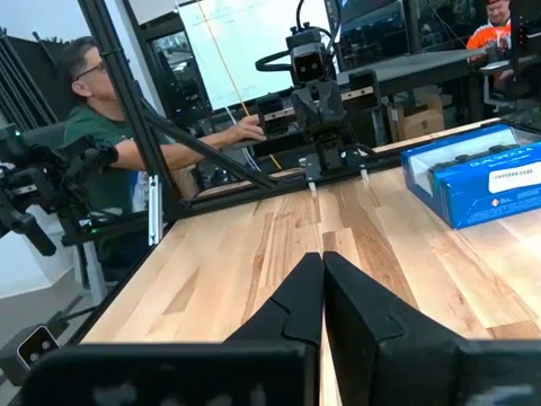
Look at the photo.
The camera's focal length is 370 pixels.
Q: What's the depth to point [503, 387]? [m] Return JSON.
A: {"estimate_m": 0.03}
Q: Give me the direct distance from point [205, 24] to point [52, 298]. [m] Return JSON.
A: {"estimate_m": 2.44}
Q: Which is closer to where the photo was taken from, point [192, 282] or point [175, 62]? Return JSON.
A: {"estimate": "point [192, 282]"}
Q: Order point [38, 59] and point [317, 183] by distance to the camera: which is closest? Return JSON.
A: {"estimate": "point [317, 183]"}
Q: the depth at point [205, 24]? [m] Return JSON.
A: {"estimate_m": 3.08}
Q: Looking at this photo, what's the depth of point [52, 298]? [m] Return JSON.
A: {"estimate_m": 2.67}
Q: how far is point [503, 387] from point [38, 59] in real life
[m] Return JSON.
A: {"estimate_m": 3.17}
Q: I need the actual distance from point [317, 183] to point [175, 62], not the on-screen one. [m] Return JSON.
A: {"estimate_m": 3.30}
